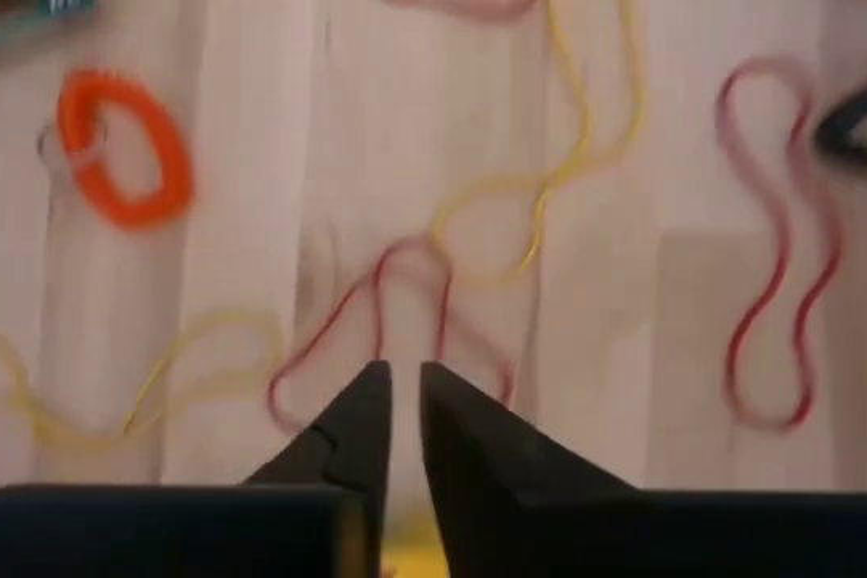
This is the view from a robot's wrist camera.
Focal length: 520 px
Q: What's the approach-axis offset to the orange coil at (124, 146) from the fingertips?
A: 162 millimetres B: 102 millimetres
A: B
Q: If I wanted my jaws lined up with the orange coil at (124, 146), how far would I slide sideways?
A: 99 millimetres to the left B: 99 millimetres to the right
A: A
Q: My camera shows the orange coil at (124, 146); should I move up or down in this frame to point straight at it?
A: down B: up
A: B
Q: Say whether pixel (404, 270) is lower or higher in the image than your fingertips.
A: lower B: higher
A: B
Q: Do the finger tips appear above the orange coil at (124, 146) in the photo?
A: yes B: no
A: B
